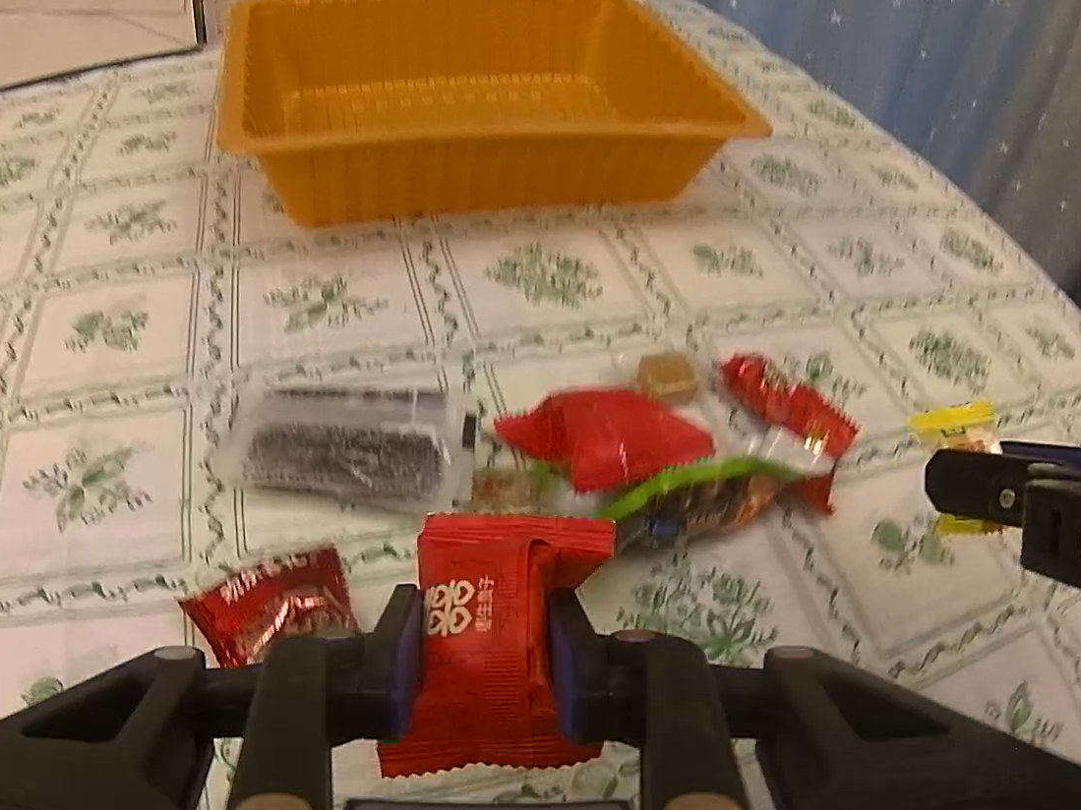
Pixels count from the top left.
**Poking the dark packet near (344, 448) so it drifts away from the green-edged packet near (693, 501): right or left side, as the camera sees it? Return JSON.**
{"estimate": "right"}

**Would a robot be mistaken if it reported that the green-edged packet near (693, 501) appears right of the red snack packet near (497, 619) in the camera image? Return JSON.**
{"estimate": "no"}

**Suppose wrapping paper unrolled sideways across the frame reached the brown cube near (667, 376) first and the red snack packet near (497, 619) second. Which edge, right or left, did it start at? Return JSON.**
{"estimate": "right"}

